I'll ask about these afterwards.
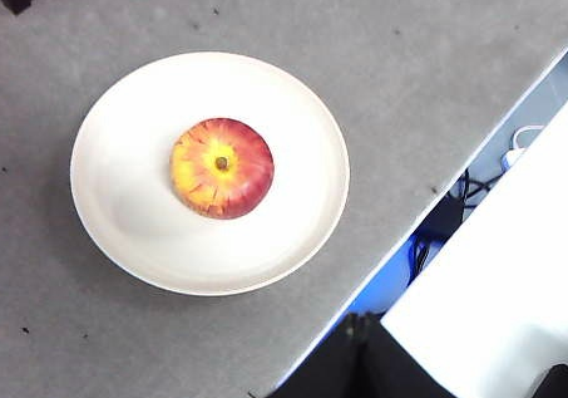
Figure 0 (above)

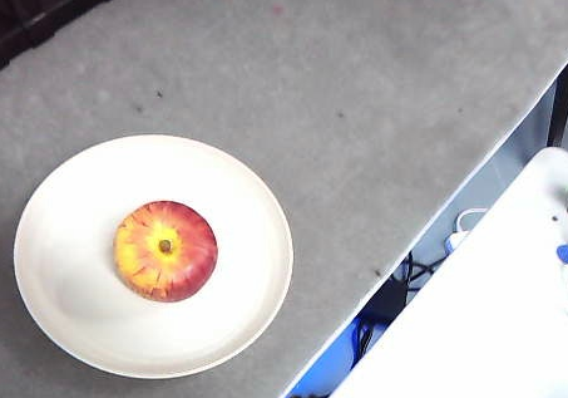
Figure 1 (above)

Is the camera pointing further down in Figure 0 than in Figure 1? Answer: yes
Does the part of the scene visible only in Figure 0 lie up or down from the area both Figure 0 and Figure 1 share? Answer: down
